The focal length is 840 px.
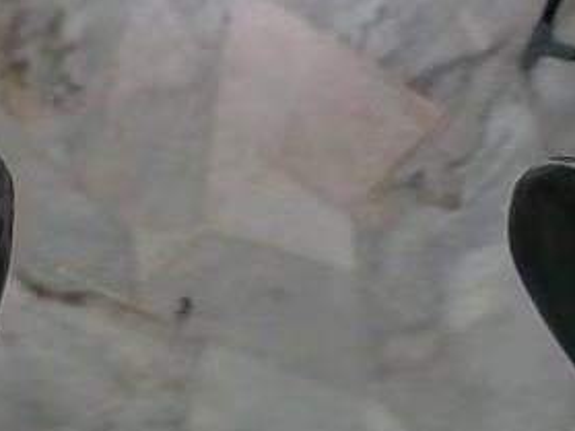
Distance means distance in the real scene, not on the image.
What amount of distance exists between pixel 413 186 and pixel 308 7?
0.297m

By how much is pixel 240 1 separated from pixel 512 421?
60.3cm

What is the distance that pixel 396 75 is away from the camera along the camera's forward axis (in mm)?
1035

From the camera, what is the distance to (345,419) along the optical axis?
806 millimetres

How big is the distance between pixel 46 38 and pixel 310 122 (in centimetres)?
34.3

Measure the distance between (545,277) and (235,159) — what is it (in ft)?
2.770

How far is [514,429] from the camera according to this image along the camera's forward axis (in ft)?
2.698

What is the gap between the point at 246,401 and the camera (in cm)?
80.2

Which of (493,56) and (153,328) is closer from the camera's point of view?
(153,328)

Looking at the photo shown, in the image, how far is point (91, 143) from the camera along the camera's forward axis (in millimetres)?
927

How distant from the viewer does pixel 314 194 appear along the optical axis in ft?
3.043

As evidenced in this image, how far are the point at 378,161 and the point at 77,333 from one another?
385mm

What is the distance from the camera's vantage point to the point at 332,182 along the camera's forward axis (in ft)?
3.080

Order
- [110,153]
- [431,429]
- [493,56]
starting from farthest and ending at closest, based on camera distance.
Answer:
1. [493,56]
2. [110,153]
3. [431,429]

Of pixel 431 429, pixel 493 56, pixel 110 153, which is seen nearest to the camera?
pixel 431 429

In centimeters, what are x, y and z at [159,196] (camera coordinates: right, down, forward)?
(-14.0, -2.0, 90.1)

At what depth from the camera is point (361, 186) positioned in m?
0.942

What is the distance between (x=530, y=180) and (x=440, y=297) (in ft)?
2.598

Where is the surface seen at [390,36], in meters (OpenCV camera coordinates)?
(0.132, -0.231, 1.072)

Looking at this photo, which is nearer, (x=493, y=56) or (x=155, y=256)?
(x=155, y=256)

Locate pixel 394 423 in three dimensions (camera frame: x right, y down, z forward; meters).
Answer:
(0.099, 0.195, 0.811)

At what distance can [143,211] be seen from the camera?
0.890 m
